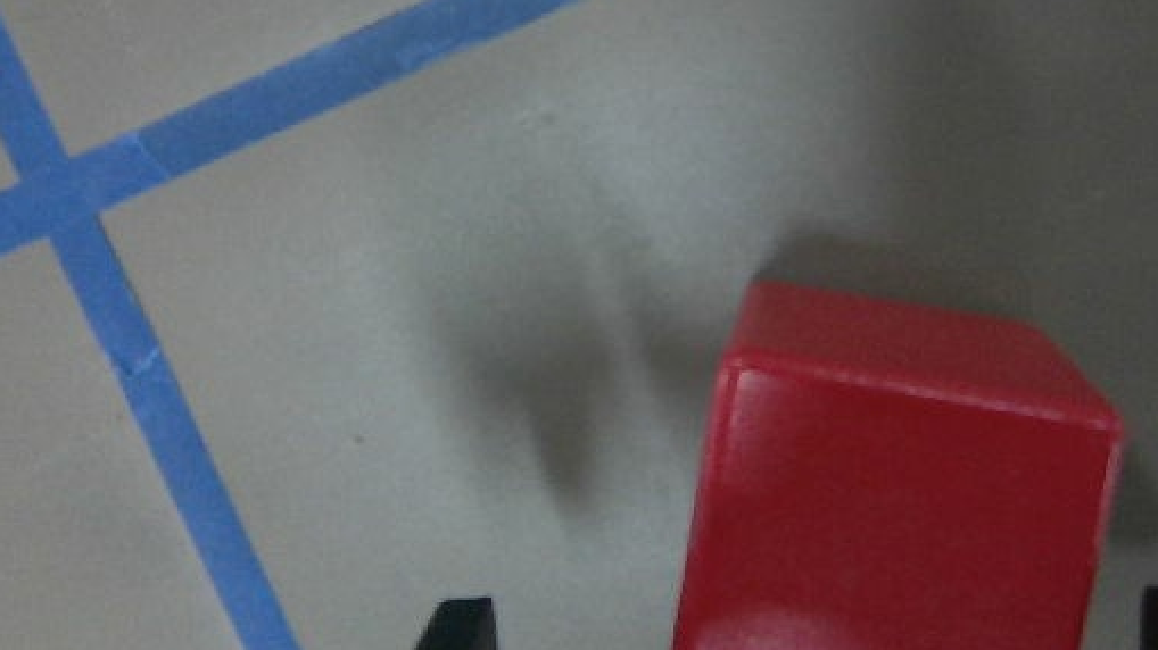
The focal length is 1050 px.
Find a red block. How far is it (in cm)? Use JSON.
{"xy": [913, 460], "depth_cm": 12.3}
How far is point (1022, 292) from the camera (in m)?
0.171
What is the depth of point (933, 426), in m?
0.123
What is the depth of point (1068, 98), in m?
0.166
